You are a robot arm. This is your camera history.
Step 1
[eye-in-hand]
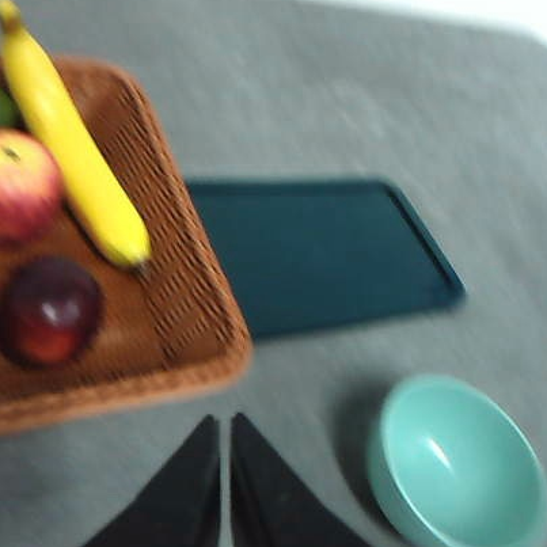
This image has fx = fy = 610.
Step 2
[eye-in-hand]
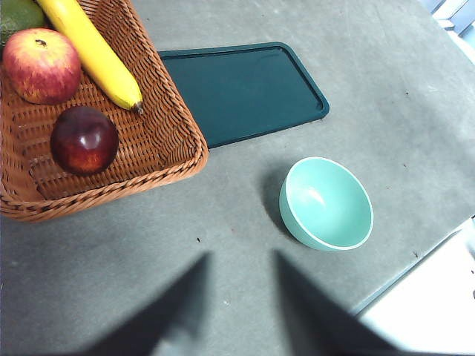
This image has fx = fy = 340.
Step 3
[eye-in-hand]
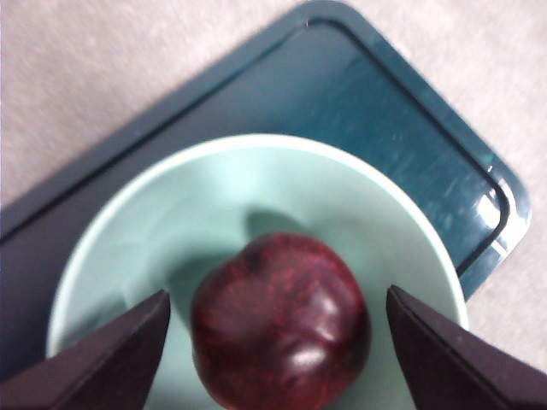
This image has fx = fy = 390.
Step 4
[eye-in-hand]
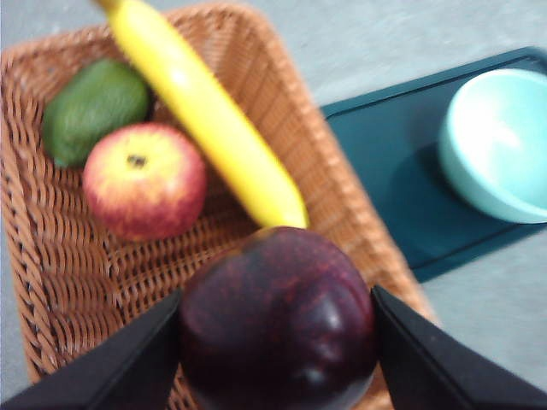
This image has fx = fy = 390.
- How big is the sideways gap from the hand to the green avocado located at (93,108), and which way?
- left by 11.8 centimetres
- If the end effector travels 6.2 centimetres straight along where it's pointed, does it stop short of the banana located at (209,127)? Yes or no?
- yes
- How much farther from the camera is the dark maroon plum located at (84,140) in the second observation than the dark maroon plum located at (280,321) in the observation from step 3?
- 19.4 centimetres
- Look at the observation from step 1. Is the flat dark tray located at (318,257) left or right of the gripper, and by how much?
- right by 7.9 centimetres
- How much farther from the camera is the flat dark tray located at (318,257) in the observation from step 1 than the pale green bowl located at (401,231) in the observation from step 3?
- 40.7 centimetres
